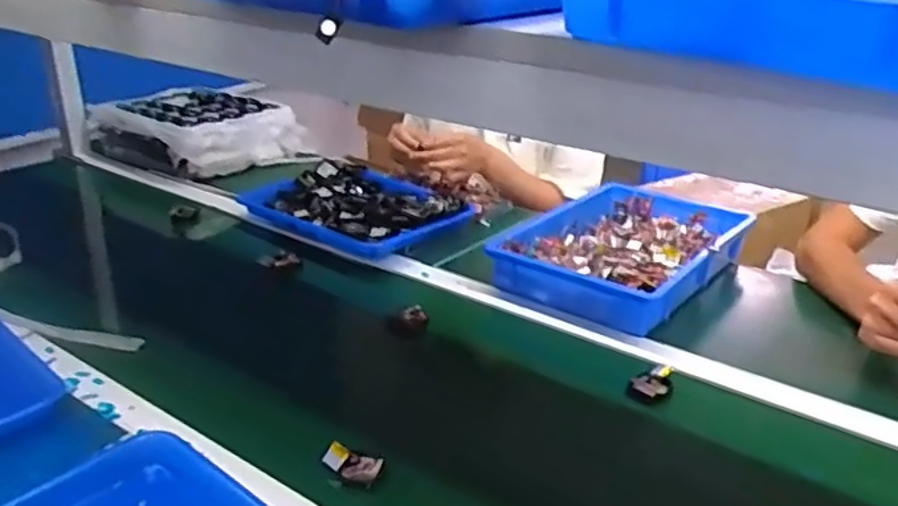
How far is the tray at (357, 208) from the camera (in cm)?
131.7
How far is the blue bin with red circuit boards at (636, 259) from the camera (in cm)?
113.0
